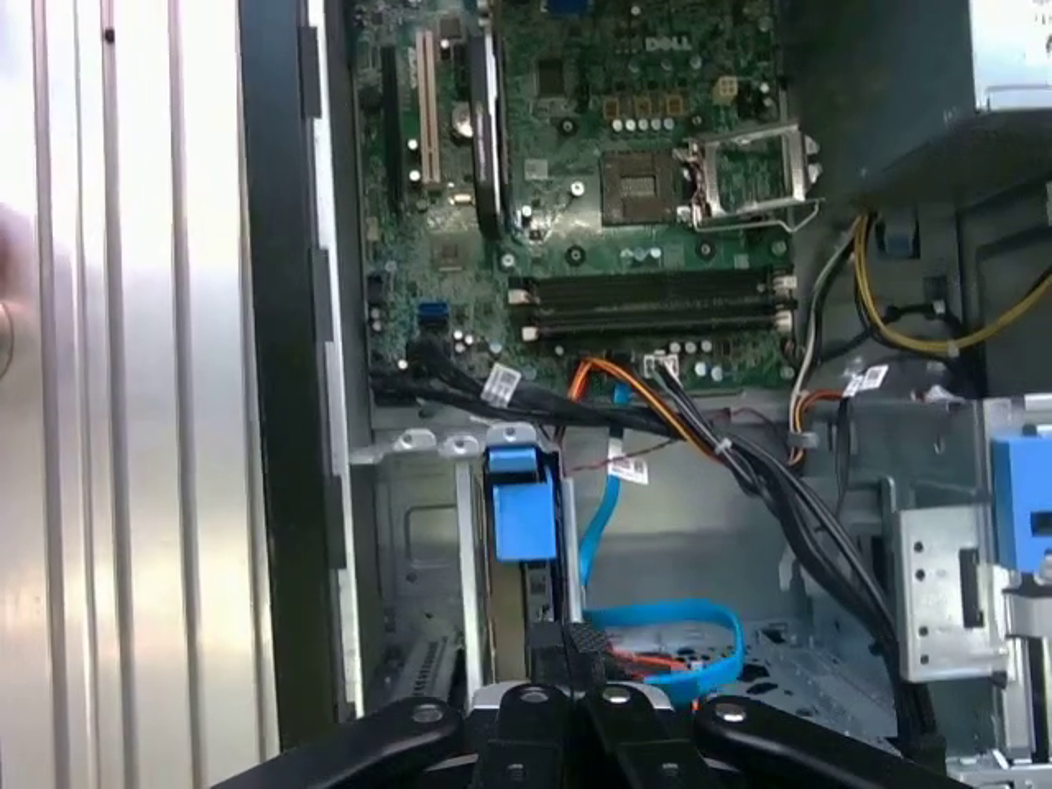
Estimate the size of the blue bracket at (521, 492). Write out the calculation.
Actual size ≈ 4.1 cm
Edge pixels: (517, 447), (528, 559)
Size in pixels = sqrt((528 - 517)^2 + (559 - 447)^2) = 113 px
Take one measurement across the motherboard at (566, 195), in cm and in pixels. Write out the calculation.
Actual size ≈ 24.6 cm
Edge pixels: (364, 195), (804, 195)
Size in pixels = 804 - 364 = 440 px
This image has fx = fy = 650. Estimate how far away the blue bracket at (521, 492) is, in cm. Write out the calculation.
Depth = focal length * actual size / size in pixels = 650 * 4.1 / 113 = 23.6 cm
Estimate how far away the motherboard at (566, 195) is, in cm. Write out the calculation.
Depth = focal length * actual size / size in pixels = 650 * 24.6 / 440 = 36.3 cm
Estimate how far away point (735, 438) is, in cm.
32.6
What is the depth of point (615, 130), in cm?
37.1
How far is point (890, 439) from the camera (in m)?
0.289
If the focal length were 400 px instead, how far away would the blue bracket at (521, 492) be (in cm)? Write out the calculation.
Depth = focal length * actual size / size in pixels = 400 * 4.1 / 113 = 14.5 cm
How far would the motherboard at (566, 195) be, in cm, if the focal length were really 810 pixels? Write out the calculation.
Depth = focal length * actual size / size in pixels = 810 * 24.6 / 440 = 45.3 cm
